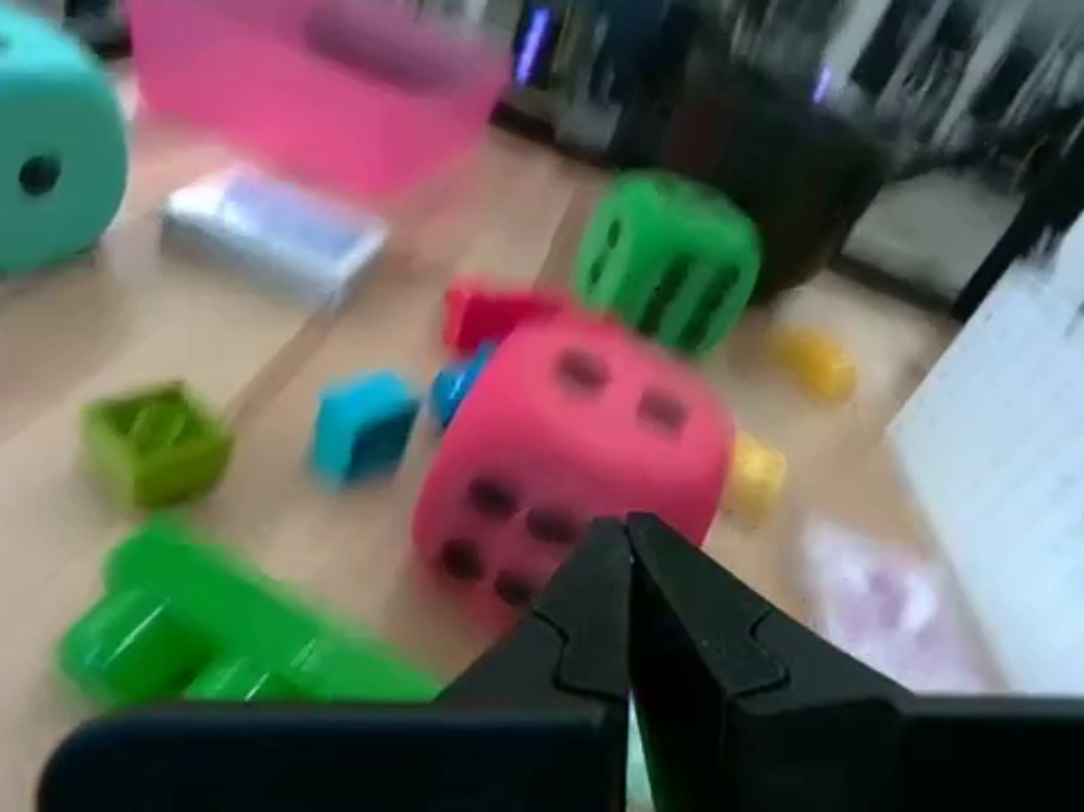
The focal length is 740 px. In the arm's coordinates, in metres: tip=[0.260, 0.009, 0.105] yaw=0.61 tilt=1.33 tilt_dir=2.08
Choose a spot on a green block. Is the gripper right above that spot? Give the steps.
Green block: pixel (155, 438)
Going straight down, the gripper lands: below the image
Gap right in the image ≈ -0.104 m
Gap up in the image ≈ 0.101 m
Image right, in the arm's axes = (cos(yaw), sin(yaw)) = (cos(0.61), sin(0.61)) = (0.820, 0.573)
Image up, in the arm's axes = (-sin(yaw), cos(yaw)) = (-0.573, 0.820)
Move = gap right × image right + gap up × image up = -0.104 × (0.820, 0.573) + 0.101 × (-0.573, 0.820) = (-0.143, 0.023) m
New position = tip + move = (0.260, 0.009) + (-0.143, 0.023) = (0.117, 0.032) m
Distance to move = √((-0.143)² + 0.023²) = 0.145 m
Lined up (within 0.02 m)? 0.145 ≥ 0.02, so no
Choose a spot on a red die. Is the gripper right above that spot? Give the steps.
Red die: pixel (588, 434)
Going straight down, the gripper lands: below the image
Gap right in the image ≈ 0.013 m
Gap up in the image ≈ 0.083 m
Image right, in the arm's axes = (cos(yaw), sin(yaw)) = (cos(0.61), sin(0.61)) = (0.820, 0.573)
Image up, in the arm's axes = (-sin(yaw), cos(yaw)) = (-0.573, 0.820)
Move = gap right × image right + gap up × image up = 0.013 × (0.820, 0.573) + 0.083 × (-0.573, 0.820) = (-0.037, 0.076) m
New position = tip + move = (0.260, 0.009) + (-0.037, 0.076) = (0.223, 0.085) m
Distance to move = √((-0.037)² + 0.076²) = 0.085 m
Lined up (within 0.02 m)? 0.085 ≥ 0.02, so no
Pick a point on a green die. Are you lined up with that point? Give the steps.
Green die: pixel (670, 257)
Going straight down, the gripper lands: below the image
Gap right in the image ≈ 0.073 m
Gap up in the image ≈ 0.284 m
Image right, in the arm's axes = (cos(yaw), sin(yaw)) = (cos(0.61), sin(0.61)) = (0.820, 0.573)
Image up, in the arm's axes = (-sin(yaw), cos(yaw)) = (-0.573, 0.820)
Move = gap right × image right + gap up × image up = 0.073 × (0.820, 0.573) + 0.284 × (-0.573, 0.820) = (-0.103, 0.275) m
New position = tip + move = (0.260, 0.009) + (-0.103, 0.275) = (0.157, 0.284) m
Distance to move = √((-0.103)² + 0.275²) = 0.294 m
Lined up (within 0.02 m)? 0.294 ≥ 0.02, so no
